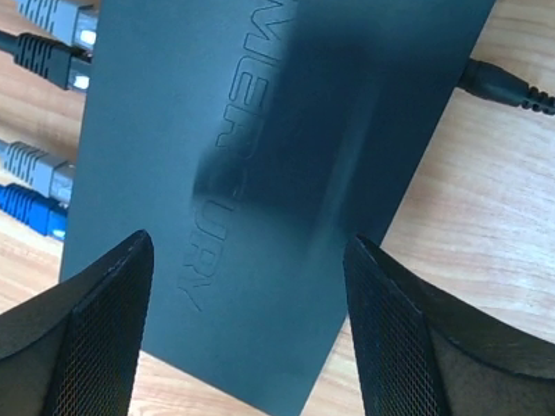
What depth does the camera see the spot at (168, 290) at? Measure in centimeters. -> 18.3 centimeters
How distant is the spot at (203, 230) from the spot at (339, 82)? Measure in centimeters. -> 6.3 centimeters
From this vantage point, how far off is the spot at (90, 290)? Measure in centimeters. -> 10.1 centimeters
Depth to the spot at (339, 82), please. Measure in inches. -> 5.5 inches
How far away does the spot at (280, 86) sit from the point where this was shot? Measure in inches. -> 5.7 inches
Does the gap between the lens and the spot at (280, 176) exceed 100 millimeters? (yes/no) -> yes
